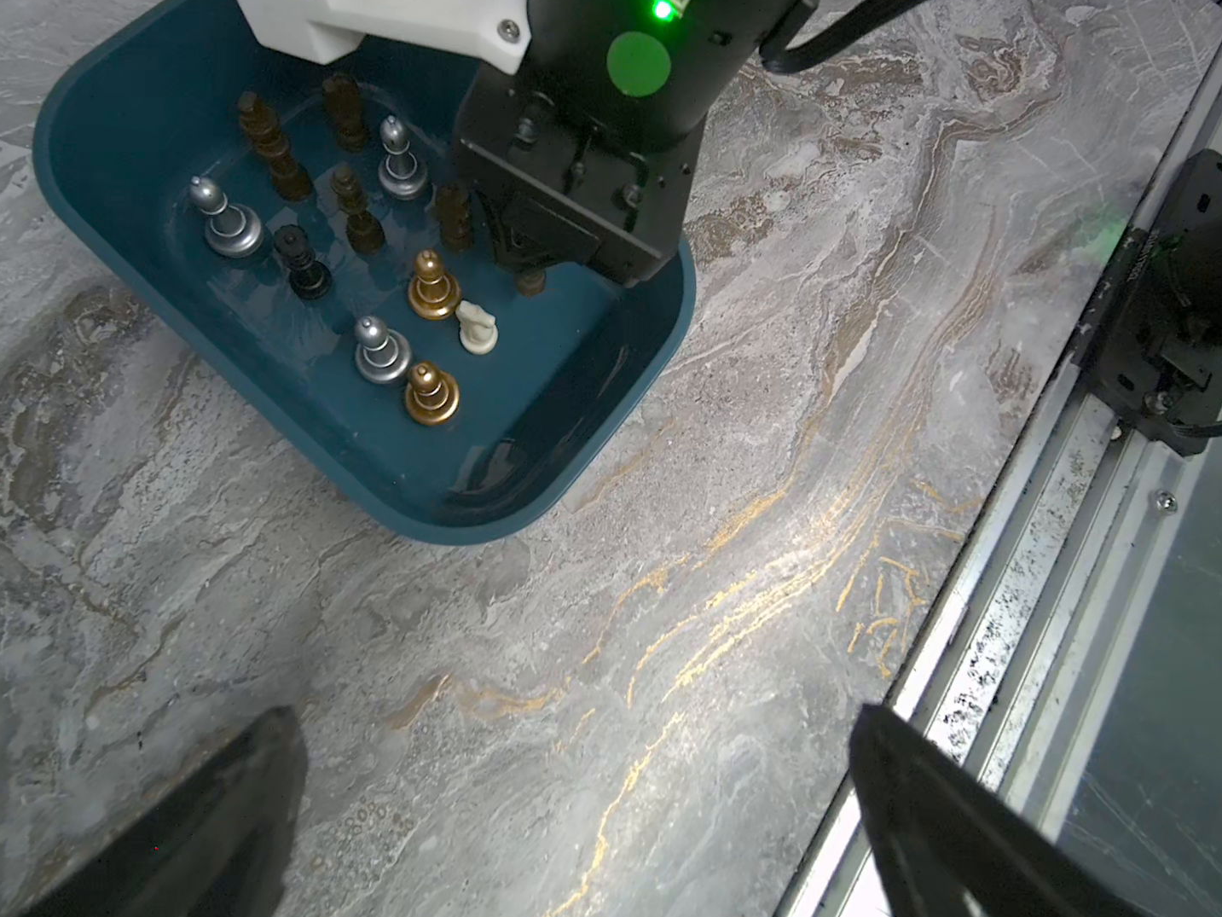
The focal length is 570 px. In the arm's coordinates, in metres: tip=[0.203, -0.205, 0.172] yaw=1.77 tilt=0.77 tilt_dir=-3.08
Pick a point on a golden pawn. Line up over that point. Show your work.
Golden pawn: at (433, 390)
Going straight down, the gripper lands at: (535, 658)
Error right in the picture ≈ -0.048 m
Error up in the picture ≈ 0.105 m
Picture right, in the arm's axes = (cos(yaw), sin(yaw)) = (cos(1.77), sin(1.77)) = (-0.198, 0.980)
Picture up, in the arm's axes = (-sin(yaw), cos(yaw)) = (-0.980, -0.198)
Move = error right × picture right + error up × picture up = -0.048 × (-0.198, 0.980) + 0.105 × (-0.980, -0.198) = (-0.093, -0.068) m
New position = tip + move = (0.203, -0.205) + (-0.093, -0.068) = (0.110, -0.273) m
Length of the move = √((-0.093)² + (-0.068)²) = 0.115 m
Already lined up (within 0.02 m)? 0.115 ≥ 0.02, so no
